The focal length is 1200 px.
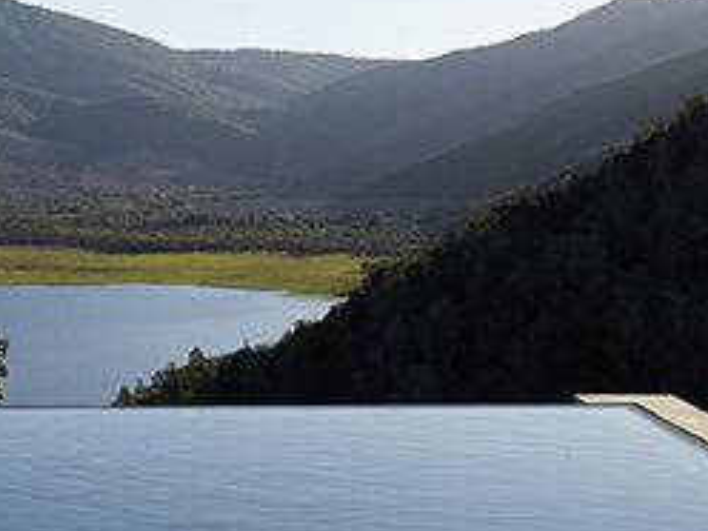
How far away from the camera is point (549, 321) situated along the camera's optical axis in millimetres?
18733

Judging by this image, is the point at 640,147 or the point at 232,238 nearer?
the point at 640,147

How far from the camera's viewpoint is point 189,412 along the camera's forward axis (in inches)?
270

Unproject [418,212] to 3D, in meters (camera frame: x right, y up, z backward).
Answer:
(3.50, 3.02, -69.12)

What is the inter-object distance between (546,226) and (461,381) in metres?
5.00

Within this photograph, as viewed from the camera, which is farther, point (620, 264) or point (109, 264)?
point (109, 264)

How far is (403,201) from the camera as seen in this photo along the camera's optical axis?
2933 inches

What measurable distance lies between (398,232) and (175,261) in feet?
38.2

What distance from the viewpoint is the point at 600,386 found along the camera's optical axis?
17803 millimetres

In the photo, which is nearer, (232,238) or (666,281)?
(666,281)

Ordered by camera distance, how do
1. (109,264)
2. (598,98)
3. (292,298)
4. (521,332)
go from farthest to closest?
(598,98), (109,264), (292,298), (521,332)

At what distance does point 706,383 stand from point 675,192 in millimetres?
4886

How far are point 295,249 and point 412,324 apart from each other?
4294 centimetres

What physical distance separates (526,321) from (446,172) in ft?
182

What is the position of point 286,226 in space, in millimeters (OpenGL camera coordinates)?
(-4049, 2309, -71902)

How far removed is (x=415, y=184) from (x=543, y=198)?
53.3m

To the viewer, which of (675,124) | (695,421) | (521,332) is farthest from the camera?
(675,124)

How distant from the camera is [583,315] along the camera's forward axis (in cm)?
1875

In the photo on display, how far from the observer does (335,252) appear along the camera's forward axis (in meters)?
61.2

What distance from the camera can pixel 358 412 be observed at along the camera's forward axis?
6.95 m

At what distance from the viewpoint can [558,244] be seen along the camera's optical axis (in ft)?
68.3

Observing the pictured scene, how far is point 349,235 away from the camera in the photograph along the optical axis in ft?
216

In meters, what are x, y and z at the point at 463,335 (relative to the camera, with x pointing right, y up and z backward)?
(1.68, -1.09, -19.47)
